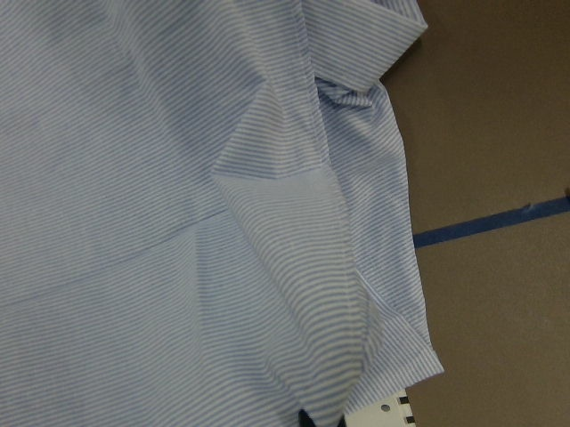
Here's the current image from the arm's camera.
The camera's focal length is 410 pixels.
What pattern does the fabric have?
The fabric has thin, closely spaced stripes.
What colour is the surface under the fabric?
Brown
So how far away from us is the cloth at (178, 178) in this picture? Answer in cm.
25.0cm
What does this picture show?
A rumpled, striped light blue and white cloth lies on a brown surface that has a strip of dark blue tape or a similar line on it.
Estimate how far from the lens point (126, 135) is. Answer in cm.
25.7cm
